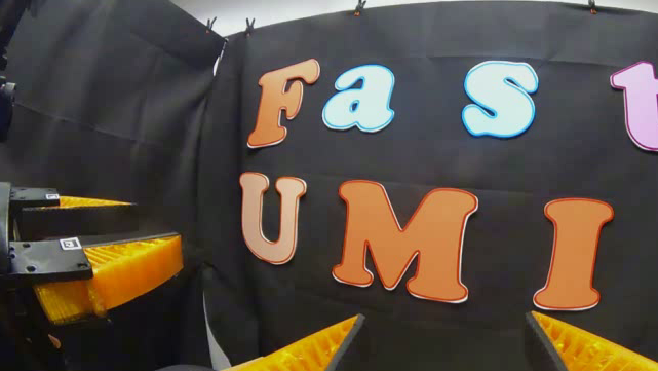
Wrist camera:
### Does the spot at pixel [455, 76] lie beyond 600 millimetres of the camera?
Yes.

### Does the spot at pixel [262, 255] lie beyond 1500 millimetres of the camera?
No.

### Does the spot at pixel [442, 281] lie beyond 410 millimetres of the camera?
Yes.

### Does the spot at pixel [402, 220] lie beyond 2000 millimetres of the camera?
No.

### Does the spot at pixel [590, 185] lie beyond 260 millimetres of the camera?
Yes.

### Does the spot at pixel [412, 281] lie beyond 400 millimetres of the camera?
Yes.

